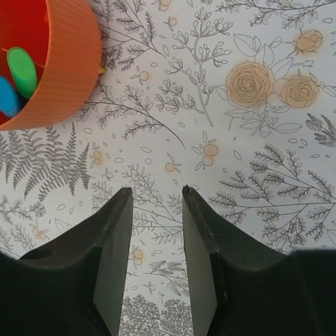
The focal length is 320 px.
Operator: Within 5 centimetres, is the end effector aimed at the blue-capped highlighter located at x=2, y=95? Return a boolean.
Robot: False
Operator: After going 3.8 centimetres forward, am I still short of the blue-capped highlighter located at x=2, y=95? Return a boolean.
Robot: True
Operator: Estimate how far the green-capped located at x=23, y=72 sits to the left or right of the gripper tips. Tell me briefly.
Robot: Around 9.0 centimetres to the left.
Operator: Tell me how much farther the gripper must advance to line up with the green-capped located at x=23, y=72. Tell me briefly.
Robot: Close to 9.7 centimetres.
